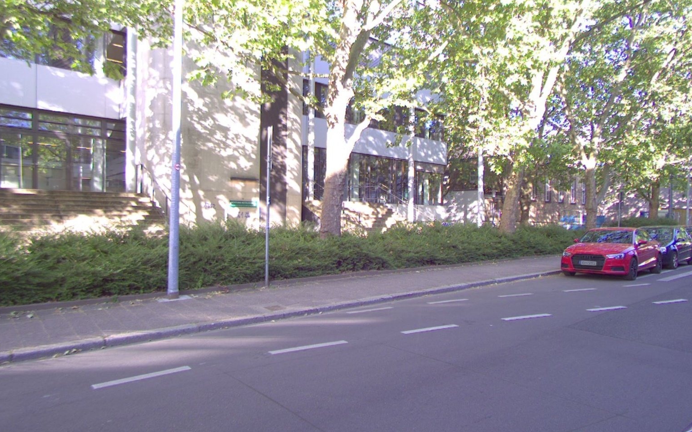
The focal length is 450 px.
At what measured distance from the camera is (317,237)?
1121 centimetres

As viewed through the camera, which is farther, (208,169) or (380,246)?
(208,169)

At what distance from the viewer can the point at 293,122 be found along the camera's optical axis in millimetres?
19589

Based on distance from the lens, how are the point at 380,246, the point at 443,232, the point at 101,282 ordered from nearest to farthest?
the point at 101,282
the point at 380,246
the point at 443,232

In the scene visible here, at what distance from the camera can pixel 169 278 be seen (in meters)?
7.88

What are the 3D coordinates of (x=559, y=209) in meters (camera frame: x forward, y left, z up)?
(54.54, -25.48, 0.73)

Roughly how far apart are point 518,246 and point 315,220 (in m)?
8.02

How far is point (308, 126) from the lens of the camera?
21.4 metres

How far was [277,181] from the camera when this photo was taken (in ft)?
62.3

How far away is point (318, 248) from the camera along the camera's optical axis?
35.2 feet

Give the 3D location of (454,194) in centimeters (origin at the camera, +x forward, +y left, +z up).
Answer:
(4176, -1000, 189)

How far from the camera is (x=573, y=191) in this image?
187 feet

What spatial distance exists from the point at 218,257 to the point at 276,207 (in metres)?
9.98

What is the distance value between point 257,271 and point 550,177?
45.3 meters

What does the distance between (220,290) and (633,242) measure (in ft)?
36.7

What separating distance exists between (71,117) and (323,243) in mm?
17784

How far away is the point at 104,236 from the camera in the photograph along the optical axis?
28.2ft

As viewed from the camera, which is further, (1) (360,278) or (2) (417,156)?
(2) (417,156)

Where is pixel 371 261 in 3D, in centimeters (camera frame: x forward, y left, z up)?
(1170, -66, -113)

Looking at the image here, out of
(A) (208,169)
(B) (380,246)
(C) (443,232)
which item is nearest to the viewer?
(B) (380,246)

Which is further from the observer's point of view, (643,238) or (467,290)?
(643,238)

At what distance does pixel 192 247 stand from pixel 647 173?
30.2 meters

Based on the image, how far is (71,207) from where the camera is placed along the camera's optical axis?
1367cm
